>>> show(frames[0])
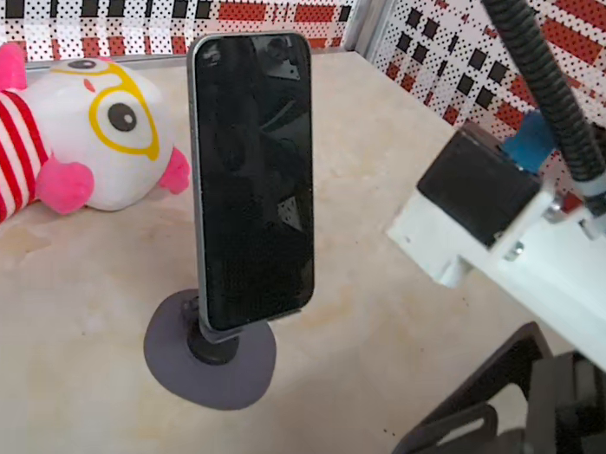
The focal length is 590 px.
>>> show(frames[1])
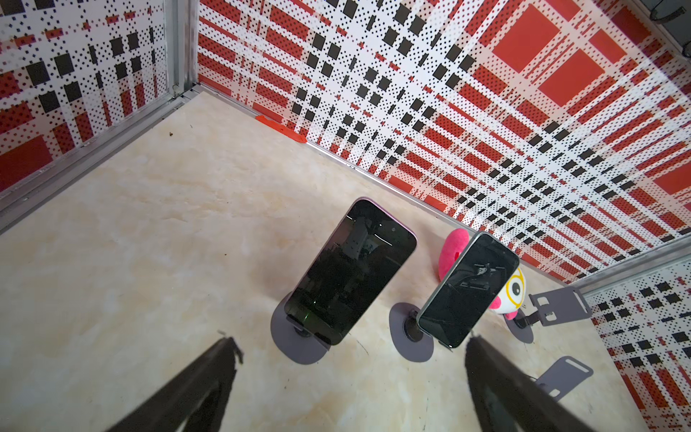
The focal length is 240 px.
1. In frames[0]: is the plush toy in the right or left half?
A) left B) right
A) left
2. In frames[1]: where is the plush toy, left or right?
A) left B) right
B) right
